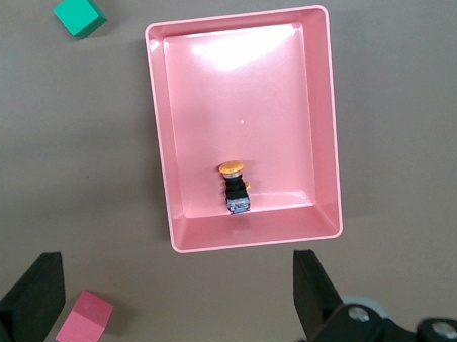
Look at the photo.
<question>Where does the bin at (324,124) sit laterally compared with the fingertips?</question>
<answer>Roughly 19 centimetres to the right.</answer>
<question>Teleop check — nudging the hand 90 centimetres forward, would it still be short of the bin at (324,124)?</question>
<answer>no</answer>
